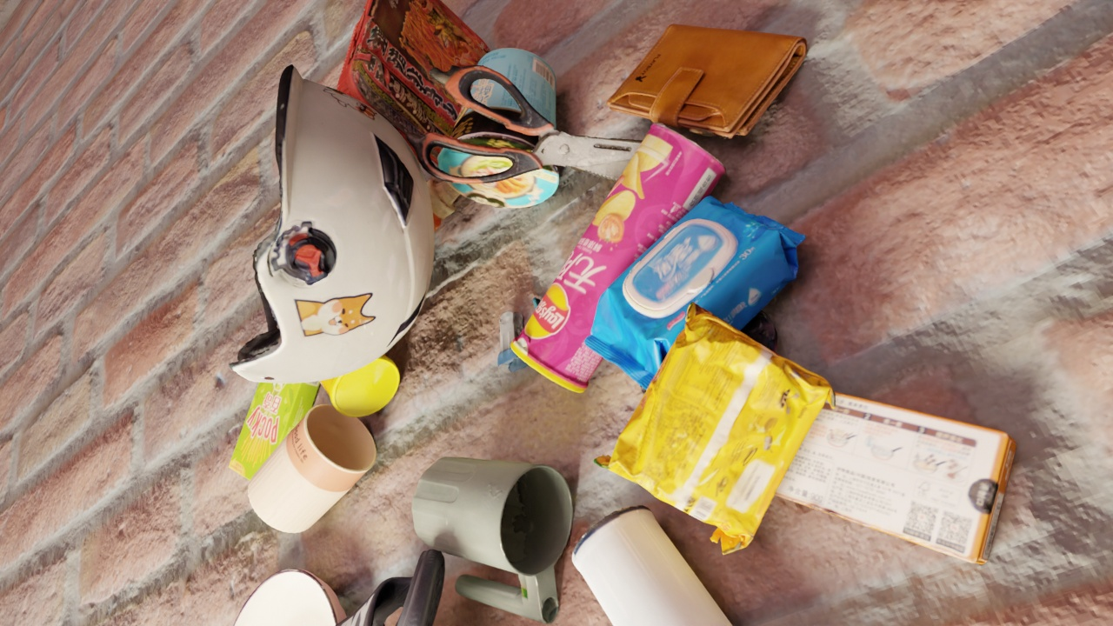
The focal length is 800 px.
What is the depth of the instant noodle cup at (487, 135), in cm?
75.0
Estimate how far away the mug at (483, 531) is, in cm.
63.5
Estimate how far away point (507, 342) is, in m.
0.706
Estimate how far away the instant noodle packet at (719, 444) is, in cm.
51.0
